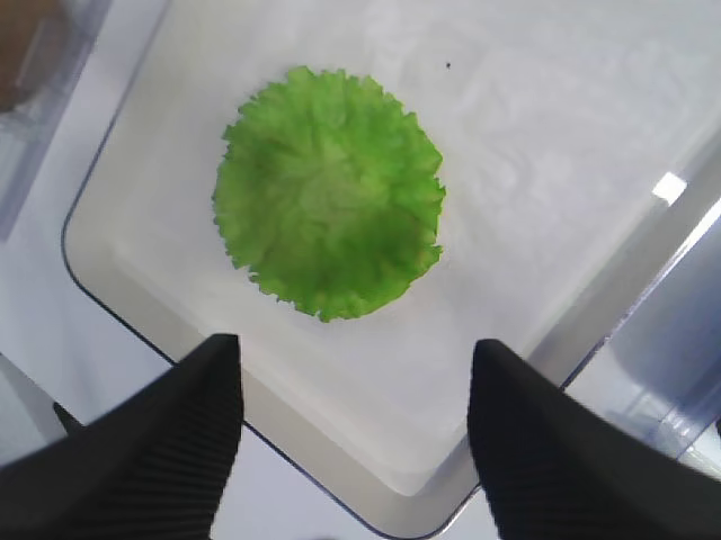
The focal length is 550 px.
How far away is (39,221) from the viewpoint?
342 millimetres

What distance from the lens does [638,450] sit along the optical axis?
7.6cm

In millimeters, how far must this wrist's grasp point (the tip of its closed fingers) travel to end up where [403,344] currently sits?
163

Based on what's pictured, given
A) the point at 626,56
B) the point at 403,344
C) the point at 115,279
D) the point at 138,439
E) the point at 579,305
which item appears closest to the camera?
the point at 138,439

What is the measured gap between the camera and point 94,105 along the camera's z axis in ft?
1.04

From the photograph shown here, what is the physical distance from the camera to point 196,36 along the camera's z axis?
28.5cm

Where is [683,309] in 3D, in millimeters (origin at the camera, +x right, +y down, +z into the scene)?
(141, 25, 244)

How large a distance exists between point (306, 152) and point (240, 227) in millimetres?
52

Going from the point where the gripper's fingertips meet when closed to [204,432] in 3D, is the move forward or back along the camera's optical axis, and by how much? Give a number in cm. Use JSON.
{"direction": "back", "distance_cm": 2.7}

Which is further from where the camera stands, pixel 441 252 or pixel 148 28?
pixel 148 28

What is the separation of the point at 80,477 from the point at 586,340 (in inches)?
9.38

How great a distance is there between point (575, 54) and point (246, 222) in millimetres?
170

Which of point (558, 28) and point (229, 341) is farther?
point (558, 28)

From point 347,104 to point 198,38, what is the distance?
93mm

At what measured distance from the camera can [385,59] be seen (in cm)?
26.3

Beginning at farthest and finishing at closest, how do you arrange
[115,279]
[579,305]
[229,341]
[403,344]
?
1. [115,279]
2. [403,344]
3. [579,305]
4. [229,341]

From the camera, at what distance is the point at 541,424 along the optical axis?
8.3 centimetres

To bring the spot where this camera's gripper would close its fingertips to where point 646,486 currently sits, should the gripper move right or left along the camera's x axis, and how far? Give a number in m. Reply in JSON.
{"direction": "right", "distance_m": 0.033}

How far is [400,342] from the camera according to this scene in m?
0.28

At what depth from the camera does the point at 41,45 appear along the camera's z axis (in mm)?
296

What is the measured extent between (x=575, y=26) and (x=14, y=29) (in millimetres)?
273

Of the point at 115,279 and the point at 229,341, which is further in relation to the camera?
the point at 115,279

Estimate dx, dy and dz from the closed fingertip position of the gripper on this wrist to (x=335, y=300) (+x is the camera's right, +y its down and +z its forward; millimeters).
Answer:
(-13, -2, 144)

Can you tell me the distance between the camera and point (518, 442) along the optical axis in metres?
0.09

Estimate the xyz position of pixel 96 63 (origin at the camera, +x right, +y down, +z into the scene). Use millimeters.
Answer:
(-151, -107, 313)

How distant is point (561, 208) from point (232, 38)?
184mm

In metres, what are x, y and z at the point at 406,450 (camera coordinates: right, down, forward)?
(0.022, 0.104, 0.291)
